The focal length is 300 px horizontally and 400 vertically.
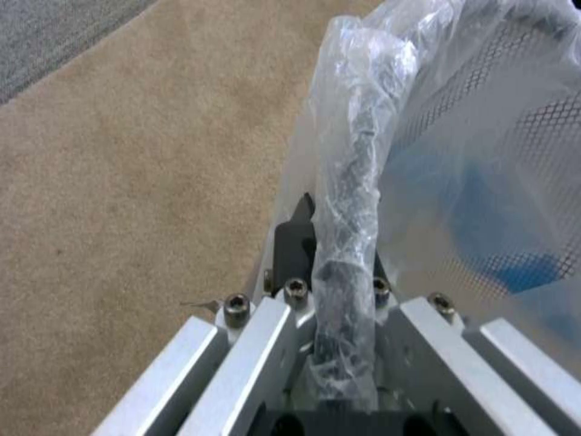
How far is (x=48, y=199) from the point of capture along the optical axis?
39.9 cm

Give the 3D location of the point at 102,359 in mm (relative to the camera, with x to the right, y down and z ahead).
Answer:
(-234, 127, 352)

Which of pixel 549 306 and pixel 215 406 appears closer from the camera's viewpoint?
pixel 215 406

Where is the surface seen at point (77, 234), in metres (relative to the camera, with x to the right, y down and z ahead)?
(-0.298, 0.013, 0.395)

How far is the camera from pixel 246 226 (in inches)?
18.93

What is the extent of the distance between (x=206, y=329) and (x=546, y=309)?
0.213m

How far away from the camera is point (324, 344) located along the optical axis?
0.097m

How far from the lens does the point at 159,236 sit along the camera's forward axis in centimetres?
42.9

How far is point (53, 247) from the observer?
14.93 inches

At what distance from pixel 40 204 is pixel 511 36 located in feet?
1.708

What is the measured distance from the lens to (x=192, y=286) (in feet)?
1.366

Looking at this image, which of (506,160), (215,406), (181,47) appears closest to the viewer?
(215,406)

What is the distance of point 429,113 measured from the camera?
0.520 feet

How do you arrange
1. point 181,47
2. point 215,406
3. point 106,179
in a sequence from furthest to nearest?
point 181,47
point 106,179
point 215,406

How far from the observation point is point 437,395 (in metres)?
0.074

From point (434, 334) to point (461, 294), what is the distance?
0.545 feet

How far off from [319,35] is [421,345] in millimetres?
763

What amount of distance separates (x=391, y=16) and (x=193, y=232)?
0.391 m

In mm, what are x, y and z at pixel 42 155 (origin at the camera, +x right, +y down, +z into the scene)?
(-368, -72, 417)

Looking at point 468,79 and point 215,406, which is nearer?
point 215,406

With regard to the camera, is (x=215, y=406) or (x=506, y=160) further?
(x=506, y=160)

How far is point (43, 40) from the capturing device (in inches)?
19.38

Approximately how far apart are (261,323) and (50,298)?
1.331ft
